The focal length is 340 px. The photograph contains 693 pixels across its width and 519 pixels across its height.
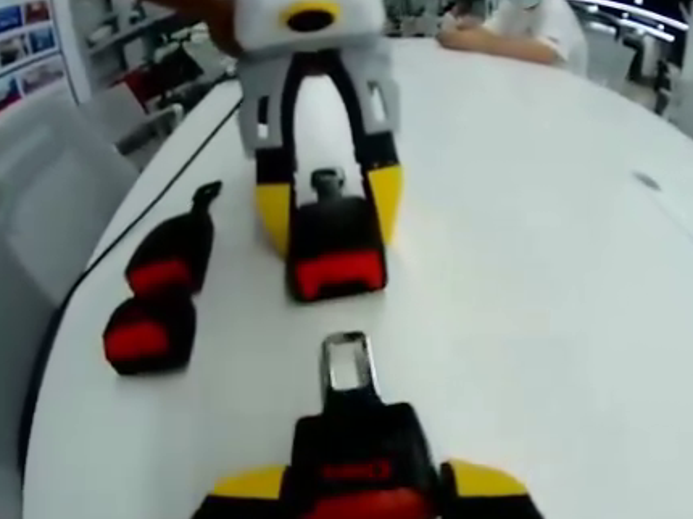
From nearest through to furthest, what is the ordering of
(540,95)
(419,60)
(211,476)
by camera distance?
(211,476) → (540,95) → (419,60)

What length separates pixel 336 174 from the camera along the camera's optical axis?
275 mm

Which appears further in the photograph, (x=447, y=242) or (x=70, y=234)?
(x=70, y=234)

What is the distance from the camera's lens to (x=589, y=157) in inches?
12.91

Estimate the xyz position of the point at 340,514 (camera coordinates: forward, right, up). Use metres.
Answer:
(0.085, -0.002, -0.080)

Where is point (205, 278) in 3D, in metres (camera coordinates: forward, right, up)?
(0.214, -0.095, -0.010)

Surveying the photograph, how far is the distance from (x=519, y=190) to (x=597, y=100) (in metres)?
0.66

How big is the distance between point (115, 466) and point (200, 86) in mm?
2118

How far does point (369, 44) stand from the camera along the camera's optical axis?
0.18 metres

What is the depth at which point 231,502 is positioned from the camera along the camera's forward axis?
69 millimetres

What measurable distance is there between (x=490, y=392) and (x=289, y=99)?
200 millimetres

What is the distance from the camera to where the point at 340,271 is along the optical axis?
17.3 cm

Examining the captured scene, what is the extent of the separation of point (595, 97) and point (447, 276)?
84.0cm

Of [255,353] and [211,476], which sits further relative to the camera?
[255,353]

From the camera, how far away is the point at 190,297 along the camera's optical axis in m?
0.19

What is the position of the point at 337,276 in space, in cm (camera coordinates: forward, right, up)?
(17.4, -0.5, -0.9)

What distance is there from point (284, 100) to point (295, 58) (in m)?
0.03

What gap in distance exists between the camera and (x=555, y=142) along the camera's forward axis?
1.159 ft

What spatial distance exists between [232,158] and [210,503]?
363 millimetres

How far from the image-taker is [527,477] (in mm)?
105

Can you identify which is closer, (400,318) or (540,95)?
(400,318)

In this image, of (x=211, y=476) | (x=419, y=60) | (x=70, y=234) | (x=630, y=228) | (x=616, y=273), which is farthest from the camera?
(x=419, y=60)

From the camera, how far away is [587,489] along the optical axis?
9.3 centimetres
